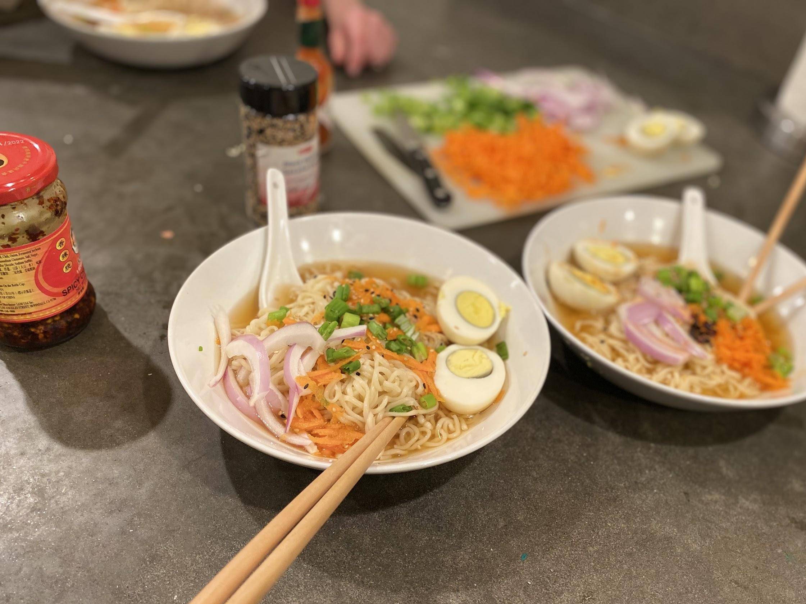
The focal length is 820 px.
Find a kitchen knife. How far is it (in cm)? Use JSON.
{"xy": [421, 161], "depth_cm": 71.9}
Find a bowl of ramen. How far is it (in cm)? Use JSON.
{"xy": [362, 342], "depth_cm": 49.7}
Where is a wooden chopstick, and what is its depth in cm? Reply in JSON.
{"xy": [788, 206], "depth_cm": 66.2}
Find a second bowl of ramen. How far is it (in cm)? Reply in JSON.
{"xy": [682, 307], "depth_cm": 60.8}
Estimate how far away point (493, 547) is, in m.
0.483
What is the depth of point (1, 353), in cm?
50.7
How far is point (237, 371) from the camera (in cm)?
48.1
